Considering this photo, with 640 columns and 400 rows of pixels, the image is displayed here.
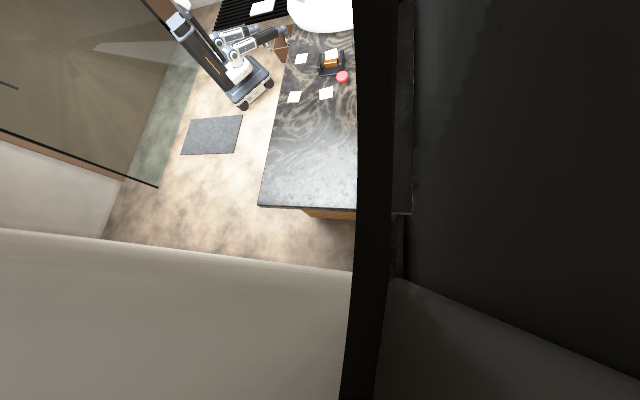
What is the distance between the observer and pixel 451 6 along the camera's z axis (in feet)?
1.43

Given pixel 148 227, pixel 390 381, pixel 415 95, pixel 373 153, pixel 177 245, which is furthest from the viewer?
pixel 148 227

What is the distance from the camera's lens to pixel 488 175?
0.24 metres

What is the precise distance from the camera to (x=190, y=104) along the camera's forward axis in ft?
10.58

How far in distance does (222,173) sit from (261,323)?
9.255 ft

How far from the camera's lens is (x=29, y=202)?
2.35 m

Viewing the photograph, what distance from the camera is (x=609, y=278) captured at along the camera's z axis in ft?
0.34

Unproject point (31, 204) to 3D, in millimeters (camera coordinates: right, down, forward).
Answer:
(-3028, 47, 2361)

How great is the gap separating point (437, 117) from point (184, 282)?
59.6 cm

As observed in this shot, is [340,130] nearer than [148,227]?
Yes

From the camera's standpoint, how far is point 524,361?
9.6cm

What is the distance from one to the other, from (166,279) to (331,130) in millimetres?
1317

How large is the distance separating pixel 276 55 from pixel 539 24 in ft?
11.34

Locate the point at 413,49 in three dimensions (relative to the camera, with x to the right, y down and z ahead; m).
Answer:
(0.585, -0.942, 1.408)

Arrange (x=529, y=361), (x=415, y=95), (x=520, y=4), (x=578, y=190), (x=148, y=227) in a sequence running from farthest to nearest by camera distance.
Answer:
(x=148, y=227) → (x=415, y=95) → (x=520, y=4) → (x=578, y=190) → (x=529, y=361)

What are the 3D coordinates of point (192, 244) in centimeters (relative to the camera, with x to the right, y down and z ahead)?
(-140.5, 49.0, 247.9)

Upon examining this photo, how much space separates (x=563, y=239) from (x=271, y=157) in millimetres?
1445

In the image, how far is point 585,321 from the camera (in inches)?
4.58

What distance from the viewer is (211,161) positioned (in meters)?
2.77

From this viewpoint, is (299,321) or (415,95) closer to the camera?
(299,321)

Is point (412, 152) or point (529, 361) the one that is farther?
point (412, 152)

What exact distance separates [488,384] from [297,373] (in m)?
0.06

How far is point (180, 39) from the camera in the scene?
2.06 m
